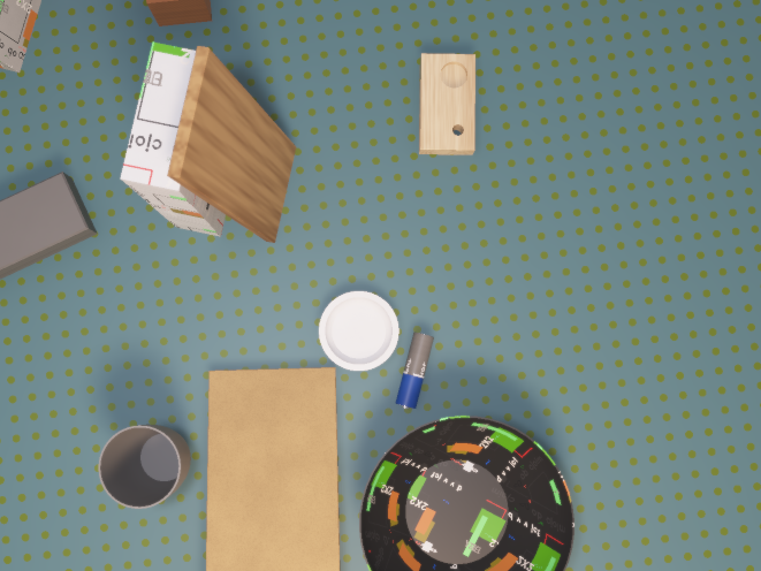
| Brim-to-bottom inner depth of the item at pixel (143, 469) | 6.8 cm |
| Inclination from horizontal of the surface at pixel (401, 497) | 50 deg |
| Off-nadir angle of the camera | 7 deg |
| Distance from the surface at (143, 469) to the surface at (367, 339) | 17.5 cm |
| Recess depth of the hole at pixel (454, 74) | 0.5 cm |
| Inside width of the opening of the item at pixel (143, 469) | 4.7 cm |
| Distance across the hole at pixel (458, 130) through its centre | 0.8 cm |
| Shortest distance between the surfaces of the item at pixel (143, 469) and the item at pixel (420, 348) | 13.9 cm |
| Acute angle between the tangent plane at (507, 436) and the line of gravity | 26 deg |
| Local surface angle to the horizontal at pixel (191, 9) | 90 deg |
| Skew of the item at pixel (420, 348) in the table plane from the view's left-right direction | 75 deg |
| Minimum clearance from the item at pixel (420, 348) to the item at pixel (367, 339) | 1.0 cm |
